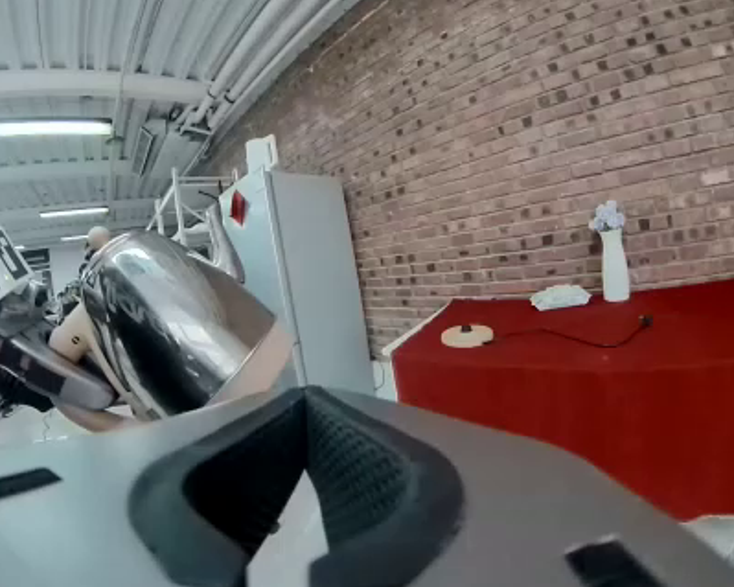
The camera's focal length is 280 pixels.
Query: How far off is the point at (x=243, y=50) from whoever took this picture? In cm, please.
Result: 125.0 cm
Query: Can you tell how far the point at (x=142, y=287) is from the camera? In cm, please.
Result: 17.3 cm
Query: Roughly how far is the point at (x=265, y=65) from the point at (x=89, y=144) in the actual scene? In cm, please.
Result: 270.4 cm
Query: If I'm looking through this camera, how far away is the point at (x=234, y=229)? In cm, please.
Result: 132.6 cm
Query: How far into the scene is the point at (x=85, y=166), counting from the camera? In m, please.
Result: 2.249 m
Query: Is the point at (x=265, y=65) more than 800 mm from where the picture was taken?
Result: yes
